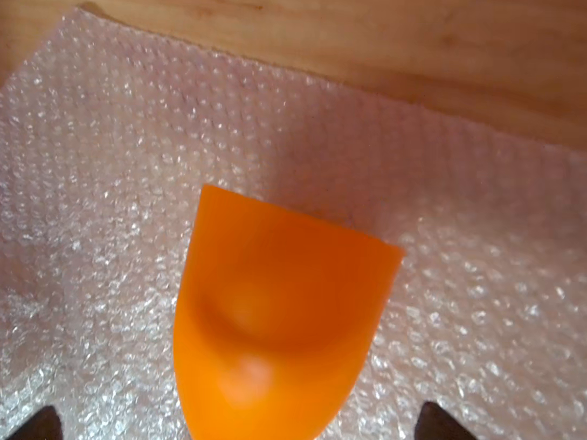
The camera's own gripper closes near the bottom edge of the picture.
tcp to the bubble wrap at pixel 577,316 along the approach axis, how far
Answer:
57 millimetres
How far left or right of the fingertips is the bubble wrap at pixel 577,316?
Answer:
138 millimetres right
